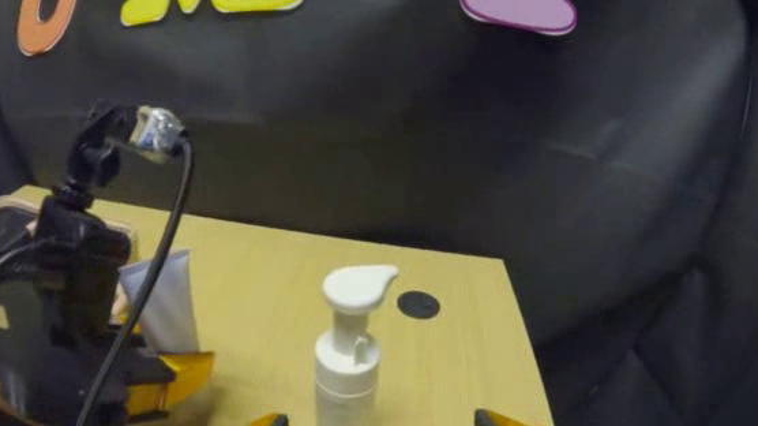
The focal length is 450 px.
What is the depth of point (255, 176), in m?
0.705
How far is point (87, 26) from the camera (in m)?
0.586
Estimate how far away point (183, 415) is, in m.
0.389
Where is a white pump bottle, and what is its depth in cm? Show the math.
Position in the image: (346, 367)
Endpoints: (315, 354), (380, 365)
Size in pixels = √((380 − 315)² + (365 − 354)²) = 66 px
Real size ≈ 4.4 cm
Depth = focal length × real size ÷ size in pixels = 450 × 4.4 ÷ 66 = 30.0 cm
